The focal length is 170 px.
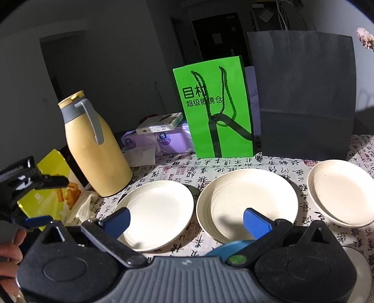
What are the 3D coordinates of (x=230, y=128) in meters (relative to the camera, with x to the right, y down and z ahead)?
(0.117, -0.108, 0.449)

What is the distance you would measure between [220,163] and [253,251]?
1.445 ft

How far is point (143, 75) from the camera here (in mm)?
2529

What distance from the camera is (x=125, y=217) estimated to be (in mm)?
121

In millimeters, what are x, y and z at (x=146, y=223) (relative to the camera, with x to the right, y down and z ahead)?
(-92, 127, 378)

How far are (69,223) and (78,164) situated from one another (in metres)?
0.181

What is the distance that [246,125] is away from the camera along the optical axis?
1.408 feet

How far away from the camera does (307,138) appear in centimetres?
36.3

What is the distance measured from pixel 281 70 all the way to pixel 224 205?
1.111 ft

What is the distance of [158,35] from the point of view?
211.0 centimetres

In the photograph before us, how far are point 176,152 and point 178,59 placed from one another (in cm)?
295.8

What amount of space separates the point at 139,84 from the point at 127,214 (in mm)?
3006

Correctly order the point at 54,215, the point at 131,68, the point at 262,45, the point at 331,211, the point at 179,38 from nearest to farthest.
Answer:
the point at 331,211 < the point at 262,45 < the point at 54,215 < the point at 131,68 < the point at 179,38

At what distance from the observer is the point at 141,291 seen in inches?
1.56

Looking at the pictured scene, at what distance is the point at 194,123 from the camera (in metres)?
0.480

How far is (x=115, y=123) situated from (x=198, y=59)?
256.5cm

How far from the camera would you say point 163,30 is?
224.0 cm

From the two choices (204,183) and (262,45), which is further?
(204,183)

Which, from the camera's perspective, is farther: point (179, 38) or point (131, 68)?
point (179, 38)

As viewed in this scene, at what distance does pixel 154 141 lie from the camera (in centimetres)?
57.7

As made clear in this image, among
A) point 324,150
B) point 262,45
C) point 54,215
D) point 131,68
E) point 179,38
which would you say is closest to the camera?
point 262,45

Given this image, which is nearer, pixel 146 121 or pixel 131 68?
pixel 146 121

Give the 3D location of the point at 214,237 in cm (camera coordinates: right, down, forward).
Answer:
(4.7, 12.2, 28.6)
